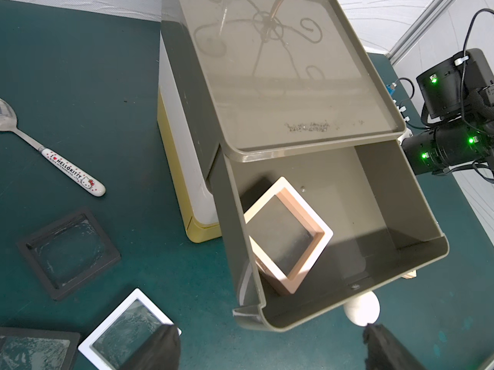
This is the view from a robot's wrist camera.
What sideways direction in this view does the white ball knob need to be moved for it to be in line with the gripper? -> Left.
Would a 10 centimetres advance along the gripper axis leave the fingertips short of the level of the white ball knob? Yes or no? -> No.
